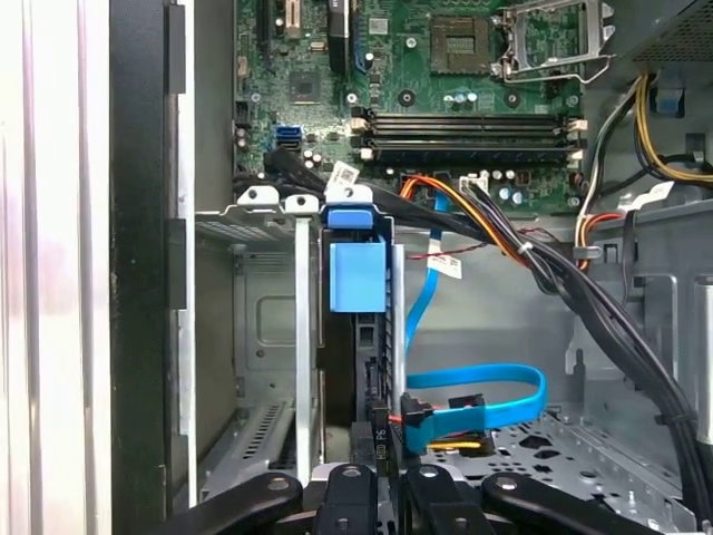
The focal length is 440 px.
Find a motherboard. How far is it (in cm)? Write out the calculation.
Location: (387, 88)
Edge pixels: (235, 108), (580, 108)
Span in the image = 580 - 235 = 345 px
Actual span ≈ 24.2 cm
Depth = focal length * actual span / span in the image = 440 * 24.2 / 345 = 30.9 cm
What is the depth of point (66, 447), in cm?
31.8
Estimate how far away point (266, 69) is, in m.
0.300
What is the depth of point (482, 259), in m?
0.329
